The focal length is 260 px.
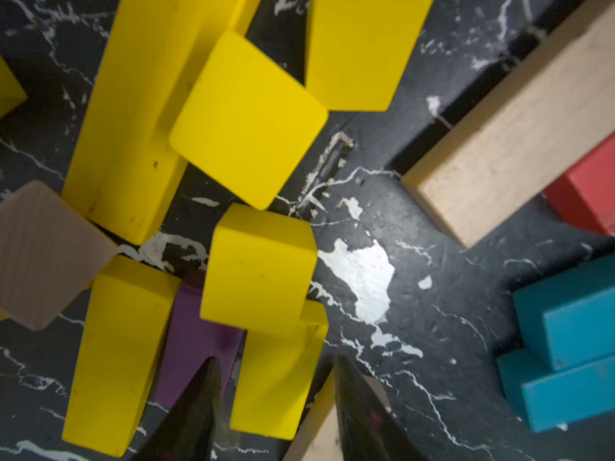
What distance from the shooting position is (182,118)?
5.9cm

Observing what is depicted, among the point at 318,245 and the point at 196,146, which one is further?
the point at 318,245

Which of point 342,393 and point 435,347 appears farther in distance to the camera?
point 435,347

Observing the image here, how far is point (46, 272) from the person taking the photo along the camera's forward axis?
0.213ft

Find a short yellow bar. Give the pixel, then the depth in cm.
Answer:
[279, 383], 10.7 cm

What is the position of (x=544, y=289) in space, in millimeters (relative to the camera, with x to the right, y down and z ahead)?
(91, 21, 112)

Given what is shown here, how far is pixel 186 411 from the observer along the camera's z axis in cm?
6.2

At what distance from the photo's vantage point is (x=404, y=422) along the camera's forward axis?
0.140 meters

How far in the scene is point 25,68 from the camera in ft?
0.246

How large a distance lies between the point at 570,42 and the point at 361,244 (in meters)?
0.079

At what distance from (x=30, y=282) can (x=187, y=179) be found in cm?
5.2

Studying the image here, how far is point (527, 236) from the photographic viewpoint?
0.362 feet

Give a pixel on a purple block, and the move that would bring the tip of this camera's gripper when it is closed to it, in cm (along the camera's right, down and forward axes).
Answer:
(194, 339), offset (-3.4, -0.9, 0.2)

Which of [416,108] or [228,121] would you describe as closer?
[228,121]

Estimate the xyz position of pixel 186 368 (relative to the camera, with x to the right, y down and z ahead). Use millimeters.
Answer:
(-50, 53, 102)

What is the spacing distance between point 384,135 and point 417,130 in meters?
0.011

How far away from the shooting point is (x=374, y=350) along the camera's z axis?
12.4 centimetres

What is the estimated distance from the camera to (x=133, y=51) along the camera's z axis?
2.56 inches
